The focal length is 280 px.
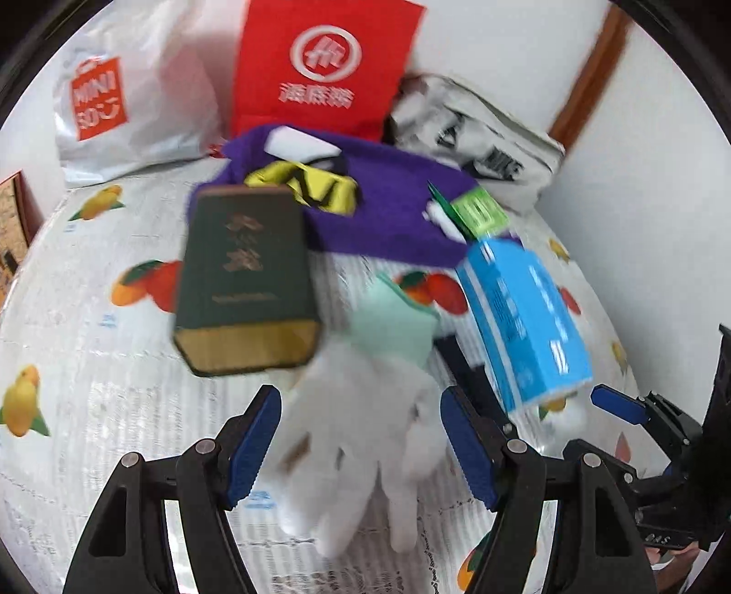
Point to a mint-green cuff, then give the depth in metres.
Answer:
(394,326), 0.214 metres

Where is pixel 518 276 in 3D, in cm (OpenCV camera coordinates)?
(14.0, -3.7, 22.0)

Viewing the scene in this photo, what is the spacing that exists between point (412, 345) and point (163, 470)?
18.3 centimetres

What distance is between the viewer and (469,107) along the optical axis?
1.031 feet

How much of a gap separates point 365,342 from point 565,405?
22.7cm

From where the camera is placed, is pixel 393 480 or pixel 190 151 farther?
pixel 190 151

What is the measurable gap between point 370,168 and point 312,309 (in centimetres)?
30.4

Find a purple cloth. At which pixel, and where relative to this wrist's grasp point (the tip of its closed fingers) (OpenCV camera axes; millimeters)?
(393, 206), offset (39, -168, 186)

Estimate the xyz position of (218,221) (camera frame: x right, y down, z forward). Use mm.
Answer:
(-88, -59, 151)

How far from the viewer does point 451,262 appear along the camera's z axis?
274 millimetres

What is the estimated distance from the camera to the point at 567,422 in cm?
21.6

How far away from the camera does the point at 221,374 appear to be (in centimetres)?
16.3

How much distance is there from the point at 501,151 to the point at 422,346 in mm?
375

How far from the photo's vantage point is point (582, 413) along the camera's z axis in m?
0.229

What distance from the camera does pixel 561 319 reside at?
8.03 inches

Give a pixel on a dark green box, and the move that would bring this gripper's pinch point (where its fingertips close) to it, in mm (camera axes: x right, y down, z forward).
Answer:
[247, 283], offset (-57, -52, 3)

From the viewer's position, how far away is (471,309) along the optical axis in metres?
0.263

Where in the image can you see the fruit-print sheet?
(92,329)

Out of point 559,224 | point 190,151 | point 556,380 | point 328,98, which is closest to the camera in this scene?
point 556,380

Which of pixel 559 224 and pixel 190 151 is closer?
pixel 190 151

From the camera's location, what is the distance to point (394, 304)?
0.706ft
